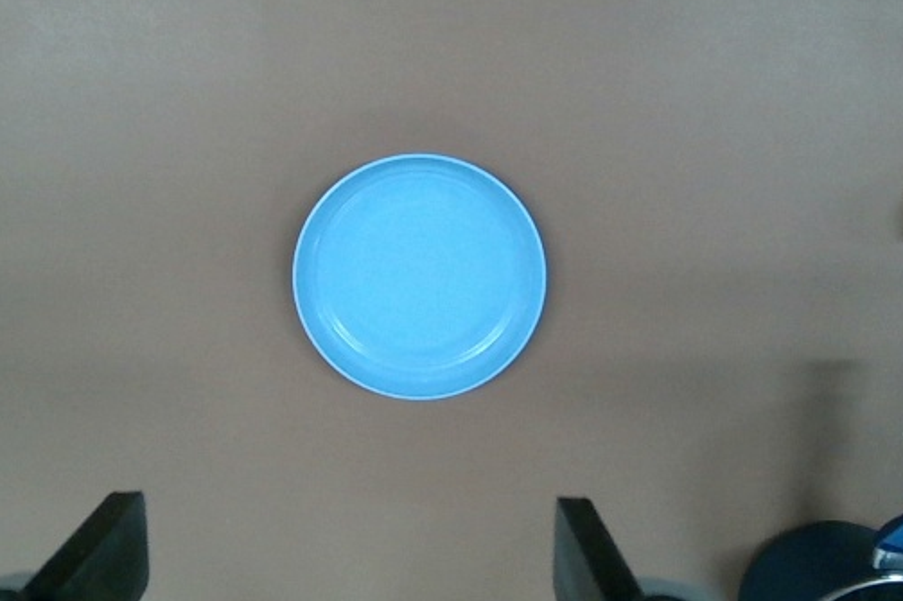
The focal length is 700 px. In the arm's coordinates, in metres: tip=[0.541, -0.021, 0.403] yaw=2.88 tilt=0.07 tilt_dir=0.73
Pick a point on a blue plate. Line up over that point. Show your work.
Blue plate: at (420, 259)
Going straight down, the gripper lands at: (405, 246)
Gap right in the image ≈ 0.013 m
Gap up in the image ≈ -0.010 m
Image right, in the arm's axes = (cos(yaw), sin(yaw)) = (cos(2.88), sin(2.88)) = (-0.966, 0.259)
Image up, in the arm's axes = (-sin(yaw), cos(yaw)) = (-0.259, -0.966)
Move = gap right × image right + gap up × image up = 0.013 × (-0.966, 0.259) + (-0.010) × (-0.259, -0.966) = (-0.010, 0.013) m
Target = tip + move = (0.541, -0.021) + (-0.010, 0.013) = (0.531, -0.008) m
Distance to move = √((-0.010)² + 0.013²) = 0.016 m
Lined up already (within 0.02 m)? 0.016 < 0.02, so yes
